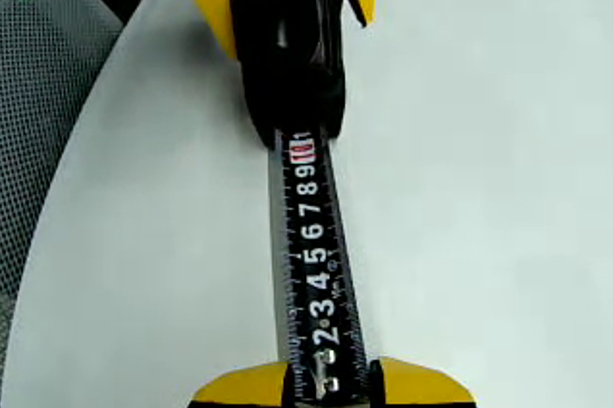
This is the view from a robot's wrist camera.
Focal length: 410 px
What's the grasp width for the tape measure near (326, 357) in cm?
2.3

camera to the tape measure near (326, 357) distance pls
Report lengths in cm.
11.6

